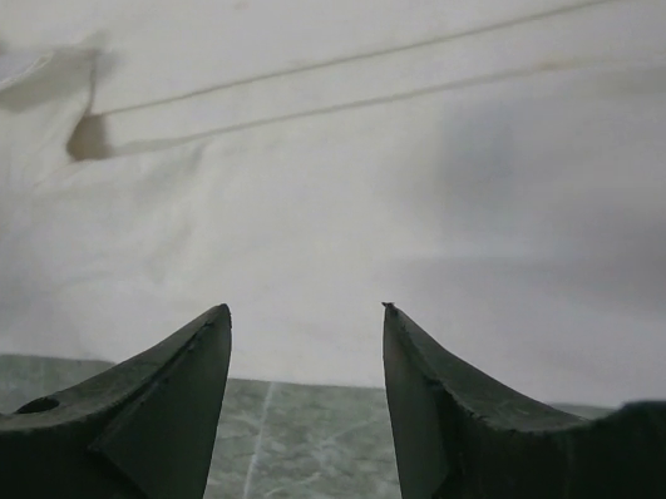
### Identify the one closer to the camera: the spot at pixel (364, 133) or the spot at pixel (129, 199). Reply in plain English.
That would be the spot at pixel (364, 133).

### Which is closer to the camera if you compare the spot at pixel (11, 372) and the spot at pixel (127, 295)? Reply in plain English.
It looks like the spot at pixel (127, 295) is nearer.

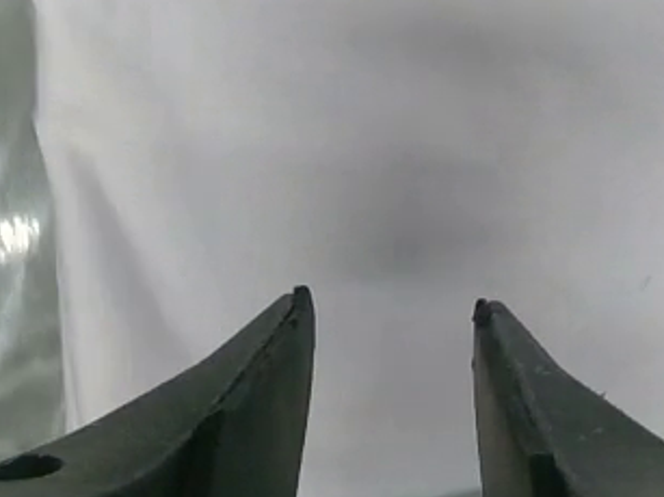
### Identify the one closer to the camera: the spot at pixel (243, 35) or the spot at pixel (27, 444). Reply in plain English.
That would be the spot at pixel (243, 35).

